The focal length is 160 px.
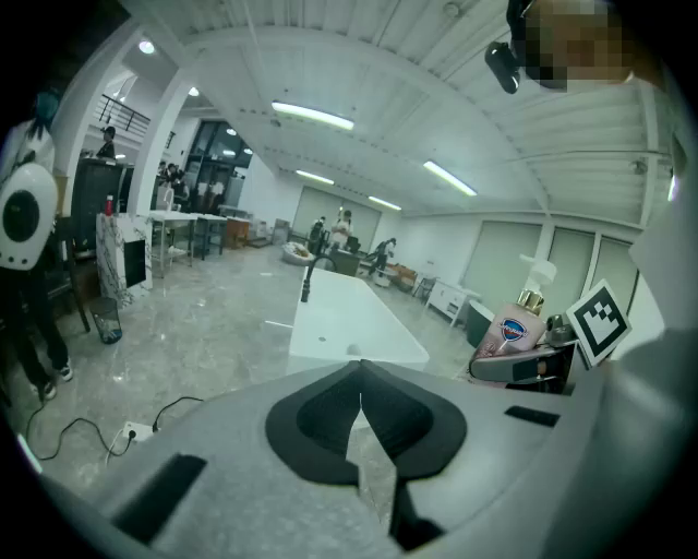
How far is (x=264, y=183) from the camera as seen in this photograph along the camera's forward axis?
17.931ft

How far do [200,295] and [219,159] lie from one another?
7360mm

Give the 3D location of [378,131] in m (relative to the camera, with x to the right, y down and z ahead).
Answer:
(0.426, -2.417, 2.126)

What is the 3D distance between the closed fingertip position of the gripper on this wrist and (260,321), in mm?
1744

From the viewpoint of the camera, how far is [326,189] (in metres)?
5.988

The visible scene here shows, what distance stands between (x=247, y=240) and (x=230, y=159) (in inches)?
174.61

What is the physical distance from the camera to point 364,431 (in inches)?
30.57

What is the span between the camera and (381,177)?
3878 millimetres

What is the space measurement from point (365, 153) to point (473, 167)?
210.9cm

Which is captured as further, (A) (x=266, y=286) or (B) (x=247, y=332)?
(A) (x=266, y=286)

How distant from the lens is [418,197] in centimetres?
426.6

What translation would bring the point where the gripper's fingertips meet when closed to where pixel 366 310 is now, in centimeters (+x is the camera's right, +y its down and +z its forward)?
(12.9, 24.0, 145.6)

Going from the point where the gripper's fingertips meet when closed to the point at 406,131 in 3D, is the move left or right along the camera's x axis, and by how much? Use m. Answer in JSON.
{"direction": "right", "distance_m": 0.798}

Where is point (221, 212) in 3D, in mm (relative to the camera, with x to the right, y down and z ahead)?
(-4856, -2524, 4931)

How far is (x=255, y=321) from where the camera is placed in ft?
4.907

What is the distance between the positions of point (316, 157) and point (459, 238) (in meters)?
4.321

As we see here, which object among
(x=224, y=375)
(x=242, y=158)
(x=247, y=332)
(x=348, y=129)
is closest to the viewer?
(x=224, y=375)

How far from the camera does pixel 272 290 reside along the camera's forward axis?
2.242 meters

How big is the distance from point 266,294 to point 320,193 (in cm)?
535.2

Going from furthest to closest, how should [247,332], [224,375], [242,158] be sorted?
[242,158] > [247,332] > [224,375]

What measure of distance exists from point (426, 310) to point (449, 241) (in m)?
2.025

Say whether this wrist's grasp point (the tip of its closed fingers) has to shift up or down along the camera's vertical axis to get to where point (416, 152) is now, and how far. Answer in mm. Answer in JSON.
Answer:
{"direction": "up", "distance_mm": 2288}

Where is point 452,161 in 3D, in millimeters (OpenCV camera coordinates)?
(1664, -2001, 2162)

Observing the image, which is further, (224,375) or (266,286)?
(266,286)

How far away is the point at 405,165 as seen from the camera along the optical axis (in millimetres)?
2925

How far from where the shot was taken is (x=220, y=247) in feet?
9.743

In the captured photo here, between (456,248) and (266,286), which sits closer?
(266,286)
